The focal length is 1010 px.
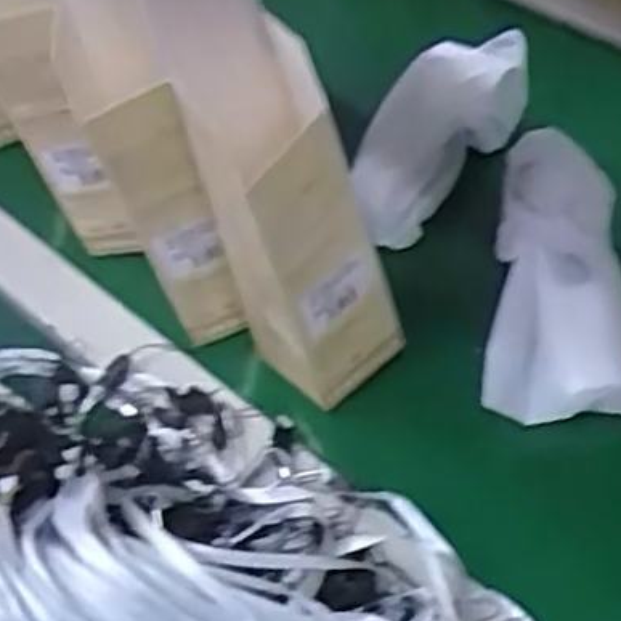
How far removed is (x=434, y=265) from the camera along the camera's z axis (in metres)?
0.662

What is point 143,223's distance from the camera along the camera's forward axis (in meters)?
0.575

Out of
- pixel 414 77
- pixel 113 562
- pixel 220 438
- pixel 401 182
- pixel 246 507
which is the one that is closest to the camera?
pixel 113 562

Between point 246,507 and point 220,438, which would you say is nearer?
point 246,507

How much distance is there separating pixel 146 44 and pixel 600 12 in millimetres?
422

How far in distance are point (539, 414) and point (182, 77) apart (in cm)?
25.9

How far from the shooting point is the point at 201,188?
0.564 meters

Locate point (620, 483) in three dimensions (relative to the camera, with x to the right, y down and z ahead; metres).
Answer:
(0.171, 0.095, 0.537)

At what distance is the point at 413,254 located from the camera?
2.159 feet

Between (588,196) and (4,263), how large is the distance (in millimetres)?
414

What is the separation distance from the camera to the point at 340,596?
45.1cm

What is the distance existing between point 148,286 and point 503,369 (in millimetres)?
388

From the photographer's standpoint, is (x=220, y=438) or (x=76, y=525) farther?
(x=220, y=438)

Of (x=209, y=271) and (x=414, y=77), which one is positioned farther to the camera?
(x=414, y=77)

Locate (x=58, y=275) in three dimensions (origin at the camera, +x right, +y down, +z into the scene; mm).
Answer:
(-167, -21, 723)

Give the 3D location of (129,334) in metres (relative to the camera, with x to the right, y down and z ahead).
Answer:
(-0.121, 0.018, 0.715)

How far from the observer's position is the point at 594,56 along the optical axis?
765 millimetres

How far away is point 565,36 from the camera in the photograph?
0.776 meters

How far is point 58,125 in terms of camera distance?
0.636 m

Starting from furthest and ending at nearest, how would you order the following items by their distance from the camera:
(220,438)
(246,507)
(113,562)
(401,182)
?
(401,182), (220,438), (246,507), (113,562)

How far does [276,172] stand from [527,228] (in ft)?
0.591

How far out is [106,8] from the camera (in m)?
0.556

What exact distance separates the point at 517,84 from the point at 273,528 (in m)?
0.392
